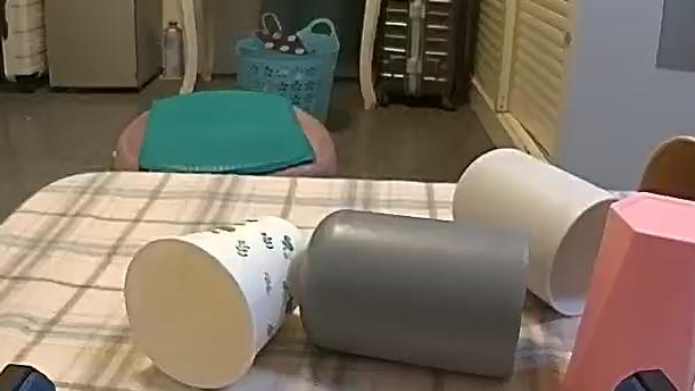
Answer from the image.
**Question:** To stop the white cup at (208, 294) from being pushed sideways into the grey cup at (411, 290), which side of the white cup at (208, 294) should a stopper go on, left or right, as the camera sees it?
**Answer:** right

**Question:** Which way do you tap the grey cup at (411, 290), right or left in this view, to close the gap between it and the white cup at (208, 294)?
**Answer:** left

